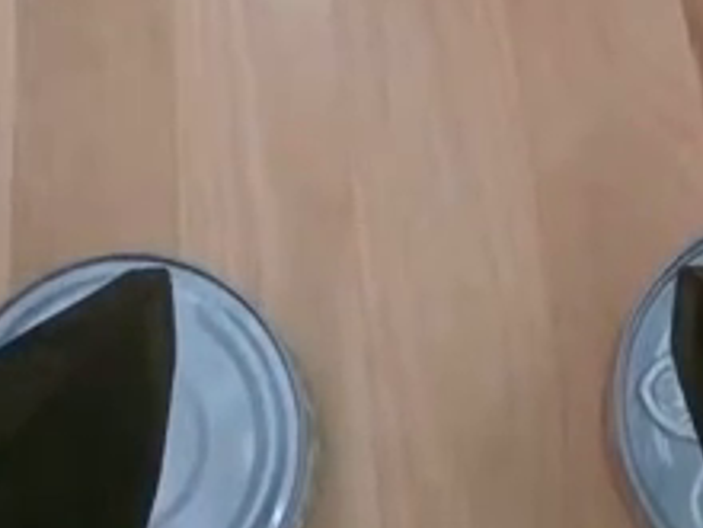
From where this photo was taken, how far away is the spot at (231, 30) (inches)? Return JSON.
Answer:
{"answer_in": 11.3}
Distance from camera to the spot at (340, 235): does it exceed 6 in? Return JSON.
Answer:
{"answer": true}
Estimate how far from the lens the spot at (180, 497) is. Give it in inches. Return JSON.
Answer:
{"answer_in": 8.9}
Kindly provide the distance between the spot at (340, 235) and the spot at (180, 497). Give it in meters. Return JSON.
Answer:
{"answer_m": 0.079}
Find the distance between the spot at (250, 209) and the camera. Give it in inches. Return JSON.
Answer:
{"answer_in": 10.8}
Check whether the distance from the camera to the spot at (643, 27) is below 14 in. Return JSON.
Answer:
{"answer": true}
